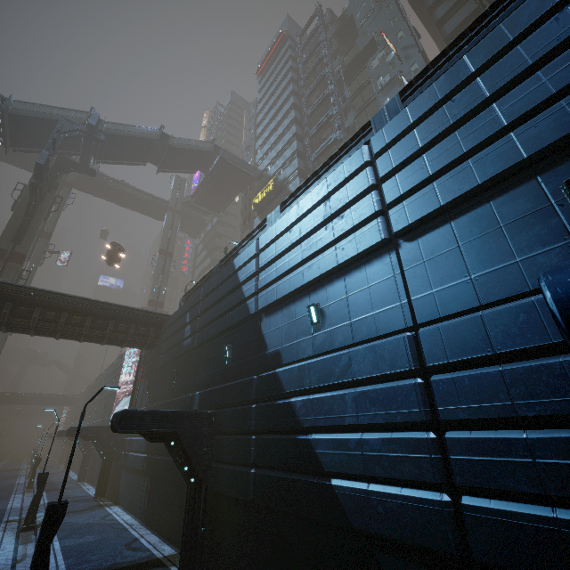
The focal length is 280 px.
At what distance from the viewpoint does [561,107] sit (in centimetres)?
487

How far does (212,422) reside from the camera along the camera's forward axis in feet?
37.5

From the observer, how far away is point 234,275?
1372 centimetres

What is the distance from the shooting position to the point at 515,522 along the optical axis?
399 cm

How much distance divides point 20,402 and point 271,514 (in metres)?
70.3

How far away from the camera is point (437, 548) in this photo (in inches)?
181

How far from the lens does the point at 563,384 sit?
3973 mm

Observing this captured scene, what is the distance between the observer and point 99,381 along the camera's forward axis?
137 ft

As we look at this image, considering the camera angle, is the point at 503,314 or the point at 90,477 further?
the point at 90,477

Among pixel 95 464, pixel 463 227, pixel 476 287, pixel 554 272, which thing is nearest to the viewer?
pixel 554 272

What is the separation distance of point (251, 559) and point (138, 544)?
24.4 ft

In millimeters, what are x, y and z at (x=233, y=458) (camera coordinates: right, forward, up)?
(-1755, 9766, -5936)

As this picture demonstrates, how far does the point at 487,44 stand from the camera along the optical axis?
6285mm

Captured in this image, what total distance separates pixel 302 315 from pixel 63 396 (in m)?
70.4

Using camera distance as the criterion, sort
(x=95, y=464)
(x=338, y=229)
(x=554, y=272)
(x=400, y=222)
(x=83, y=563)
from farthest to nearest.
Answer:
(x=95, y=464), (x=83, y=563), (x=338, y=229), (x=400, y=222), (x=554, y=272)

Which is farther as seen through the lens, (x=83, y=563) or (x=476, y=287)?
(x=83, y=563)

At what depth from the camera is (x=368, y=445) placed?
19.7 feet

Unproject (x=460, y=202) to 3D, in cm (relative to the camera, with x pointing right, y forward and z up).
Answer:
(368, 596, 172)

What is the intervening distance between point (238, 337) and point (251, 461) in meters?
4.76

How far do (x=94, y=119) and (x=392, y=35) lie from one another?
1231 inches

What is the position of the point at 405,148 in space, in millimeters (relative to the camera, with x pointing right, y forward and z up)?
(3118, 7363, 3532)

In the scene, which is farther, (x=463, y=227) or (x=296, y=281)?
(x=296, y=281)

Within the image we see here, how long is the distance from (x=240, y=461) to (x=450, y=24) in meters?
37.1
